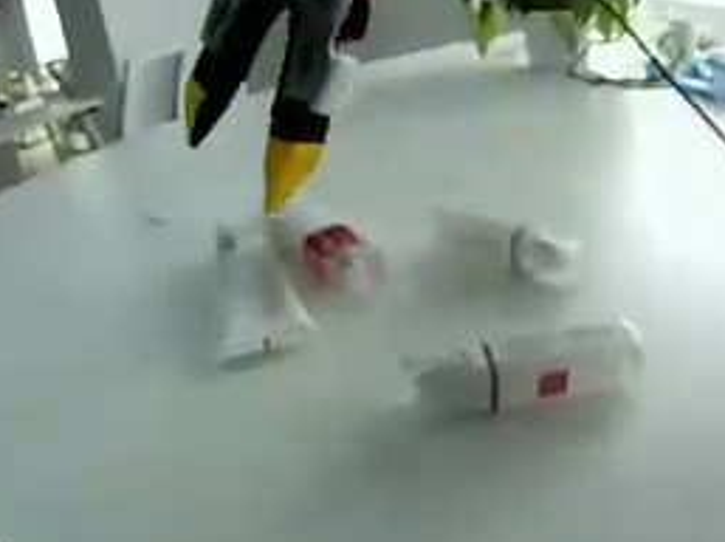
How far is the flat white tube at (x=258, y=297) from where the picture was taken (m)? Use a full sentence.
The camera sees the flat white tube at (x=258, y=297) at a depth of 0.383 metres.
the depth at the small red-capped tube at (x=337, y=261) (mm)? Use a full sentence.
From the lens, the small red-capped tube at (x=337, y=261) is about 392 millimetres away.
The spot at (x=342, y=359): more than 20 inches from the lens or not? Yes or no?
No
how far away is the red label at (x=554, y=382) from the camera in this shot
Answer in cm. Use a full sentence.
The z-distance from the camera to the red label at (x=554, y=382) is 27.2 centimetres.
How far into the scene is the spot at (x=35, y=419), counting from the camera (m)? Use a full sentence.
The spot at (x=35, y=419) is at a depth of 0.321 metres.
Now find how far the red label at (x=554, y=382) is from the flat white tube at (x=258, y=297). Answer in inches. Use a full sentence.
A straight line from the flat white tube at (x=258, y=297) to the red label at (x=554, y=382) would be 7.8 inches long.
